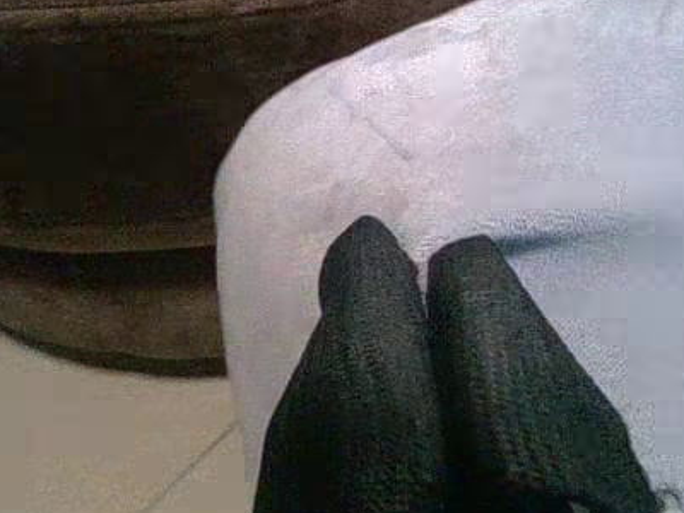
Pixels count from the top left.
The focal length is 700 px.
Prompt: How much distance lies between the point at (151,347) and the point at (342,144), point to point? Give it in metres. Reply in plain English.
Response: Best guess: 0.388 m.

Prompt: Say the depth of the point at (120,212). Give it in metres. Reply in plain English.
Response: 0.347 m or so.

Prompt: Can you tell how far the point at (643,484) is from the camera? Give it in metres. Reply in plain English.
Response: I'd estimate 0.061 m.

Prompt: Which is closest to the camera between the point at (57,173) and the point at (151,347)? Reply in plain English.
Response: The point at (57,173) sits closer.

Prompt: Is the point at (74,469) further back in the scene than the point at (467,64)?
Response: Yes.

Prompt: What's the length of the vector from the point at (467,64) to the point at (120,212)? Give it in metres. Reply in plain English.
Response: Looks like 0.236 m.

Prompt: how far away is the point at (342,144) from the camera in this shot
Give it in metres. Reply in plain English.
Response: 0.147 m from the camera.

